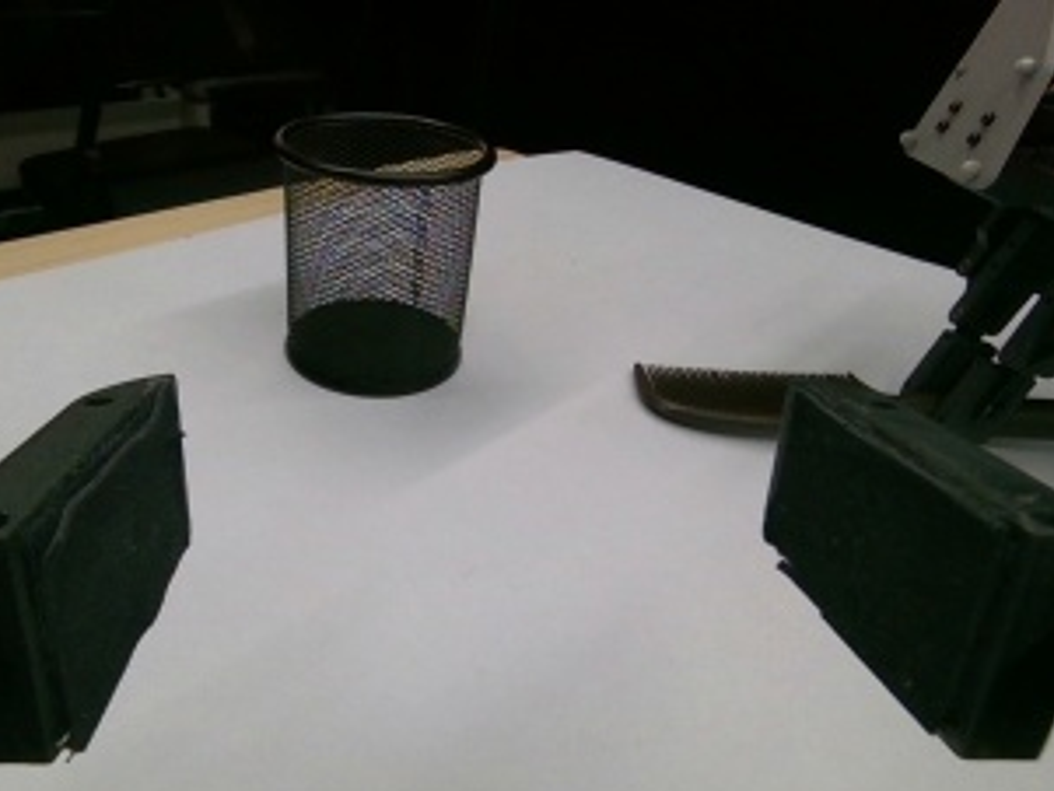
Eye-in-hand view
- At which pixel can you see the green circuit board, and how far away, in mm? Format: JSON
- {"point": null, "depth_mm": null}
